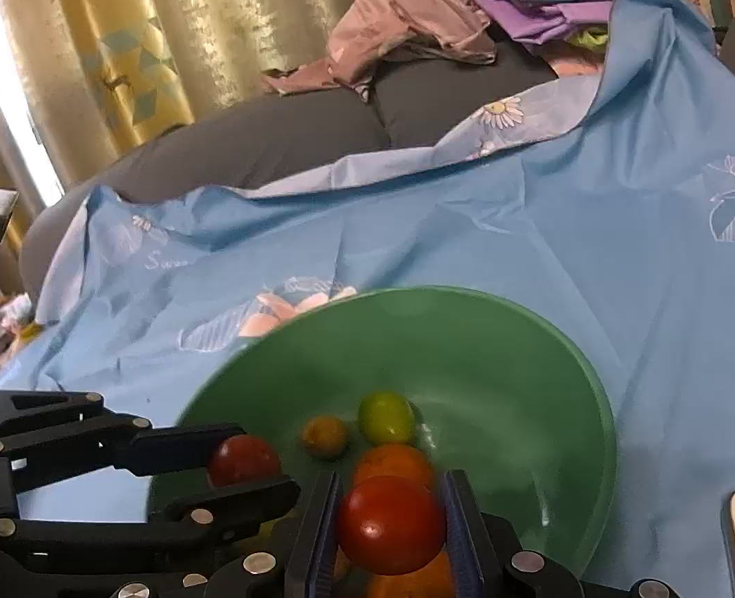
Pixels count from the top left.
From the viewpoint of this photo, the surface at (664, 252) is 13.2 in away.
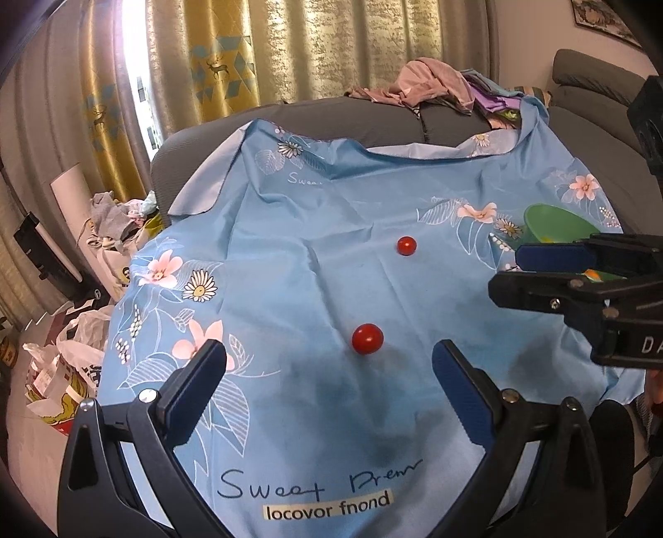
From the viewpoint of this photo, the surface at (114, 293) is 19.7 in away.
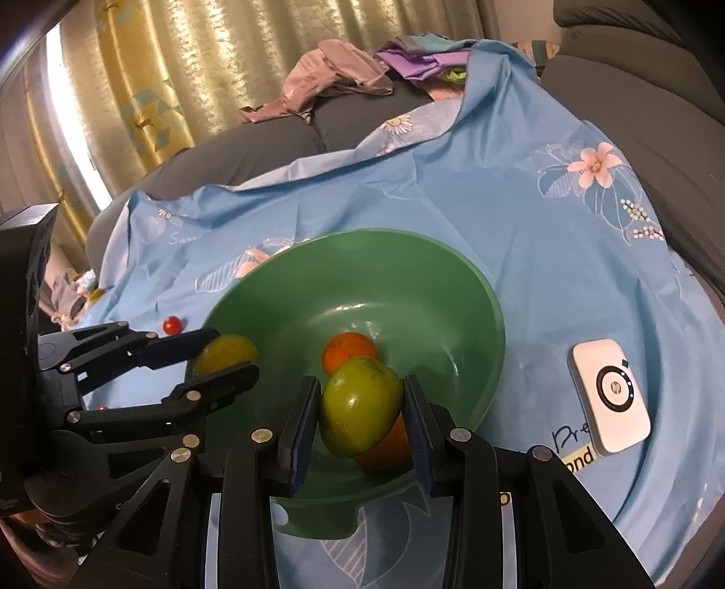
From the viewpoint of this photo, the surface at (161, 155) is 28.6 in away.
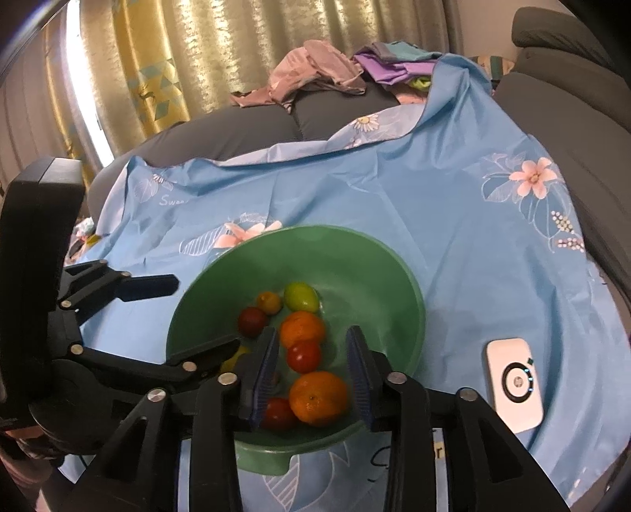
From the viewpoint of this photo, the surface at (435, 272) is 10.4 in away.
